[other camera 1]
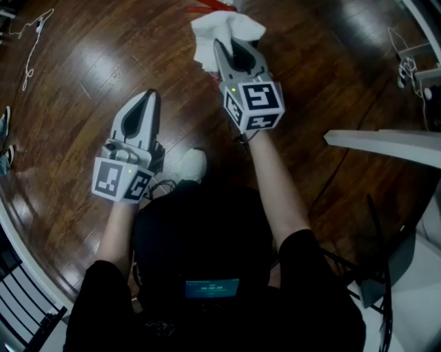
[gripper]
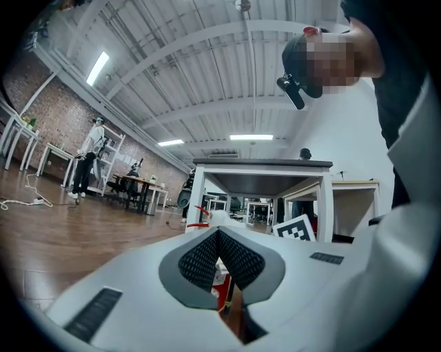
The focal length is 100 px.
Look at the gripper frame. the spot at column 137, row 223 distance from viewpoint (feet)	4.0
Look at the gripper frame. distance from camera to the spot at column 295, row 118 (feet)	7.8
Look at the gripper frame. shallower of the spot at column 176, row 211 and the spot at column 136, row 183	spot at column 136, row 183
